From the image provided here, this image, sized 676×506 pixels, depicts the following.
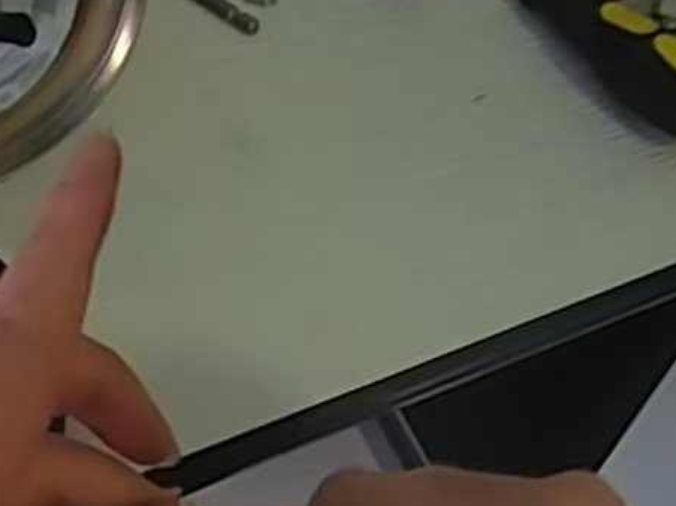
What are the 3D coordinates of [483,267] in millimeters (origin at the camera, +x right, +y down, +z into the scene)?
(50, 5, 368)

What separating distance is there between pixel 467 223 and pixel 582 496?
18.5cm

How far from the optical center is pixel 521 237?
1.240 ft

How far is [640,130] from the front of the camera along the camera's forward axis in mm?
407

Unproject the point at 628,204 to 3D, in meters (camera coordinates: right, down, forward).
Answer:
(0.104, -0.018, 0.386)

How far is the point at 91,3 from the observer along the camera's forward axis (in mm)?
333

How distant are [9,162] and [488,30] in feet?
0.654

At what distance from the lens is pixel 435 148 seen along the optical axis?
39.9 centimetres

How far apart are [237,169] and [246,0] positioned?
8.2cm

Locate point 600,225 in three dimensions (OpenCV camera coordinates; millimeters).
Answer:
(92, -10, 381)

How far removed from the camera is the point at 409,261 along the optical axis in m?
0.368

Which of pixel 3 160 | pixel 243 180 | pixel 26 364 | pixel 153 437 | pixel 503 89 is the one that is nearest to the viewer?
pixel 26 364

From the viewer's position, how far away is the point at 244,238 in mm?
362

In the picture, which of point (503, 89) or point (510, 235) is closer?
point (510, 235)

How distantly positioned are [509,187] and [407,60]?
0.069 m

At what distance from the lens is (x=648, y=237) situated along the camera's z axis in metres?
0.378

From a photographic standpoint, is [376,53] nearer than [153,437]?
No

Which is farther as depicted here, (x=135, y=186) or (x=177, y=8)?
(x=177, y=8)

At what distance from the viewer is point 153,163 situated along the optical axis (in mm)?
373

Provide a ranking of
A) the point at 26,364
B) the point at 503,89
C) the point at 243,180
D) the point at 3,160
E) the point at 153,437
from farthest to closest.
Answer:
1. the point at 503,89
2. the point at 243,180
3. the point at 3,160
4. the point at 153,437
5. the point at 26,364

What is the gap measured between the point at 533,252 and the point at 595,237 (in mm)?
23

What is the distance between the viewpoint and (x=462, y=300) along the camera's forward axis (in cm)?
35.8

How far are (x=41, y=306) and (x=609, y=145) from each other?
278 millimetres
